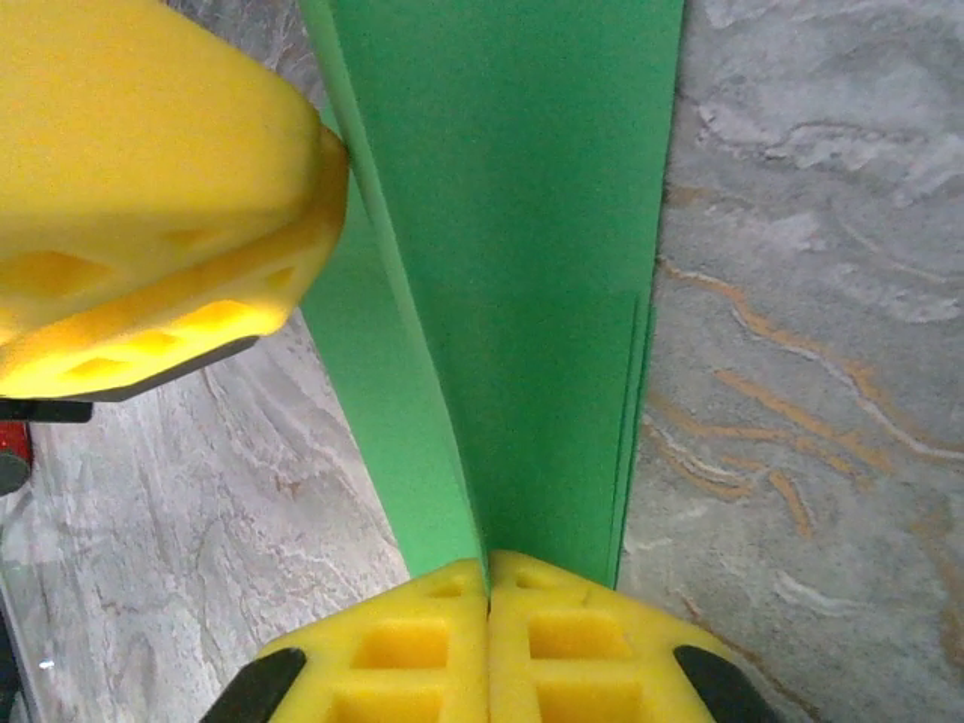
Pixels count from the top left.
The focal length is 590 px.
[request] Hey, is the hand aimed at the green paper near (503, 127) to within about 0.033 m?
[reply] No.
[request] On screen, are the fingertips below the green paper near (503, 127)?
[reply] Yes.
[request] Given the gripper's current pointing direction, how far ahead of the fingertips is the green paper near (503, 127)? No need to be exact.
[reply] About 1 in.
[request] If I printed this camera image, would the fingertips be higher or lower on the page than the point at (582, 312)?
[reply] Lower.
